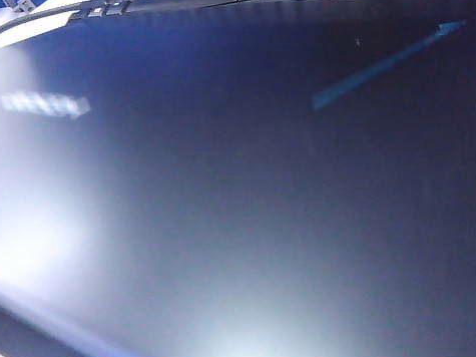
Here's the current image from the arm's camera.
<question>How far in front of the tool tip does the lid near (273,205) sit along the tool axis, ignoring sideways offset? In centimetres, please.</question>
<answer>6.8 cm.</answer>
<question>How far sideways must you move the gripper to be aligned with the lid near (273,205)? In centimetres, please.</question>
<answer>1.6 cm right.</answer>
